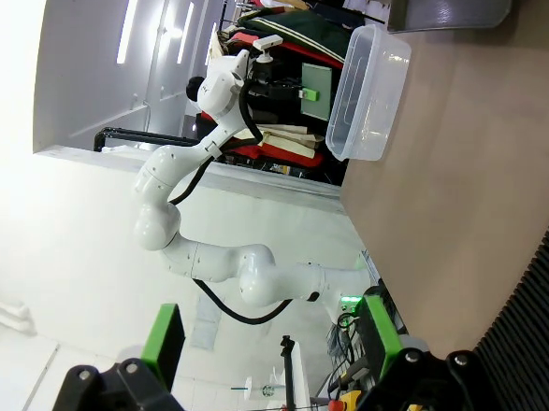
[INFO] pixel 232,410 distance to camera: 246.7 cm
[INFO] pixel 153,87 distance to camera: 411.4 cm
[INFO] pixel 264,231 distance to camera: 211.8 cm
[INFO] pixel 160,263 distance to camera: 217.4 cm
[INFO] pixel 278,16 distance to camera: 169.4 cm
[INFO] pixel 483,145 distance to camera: 41.3 cm
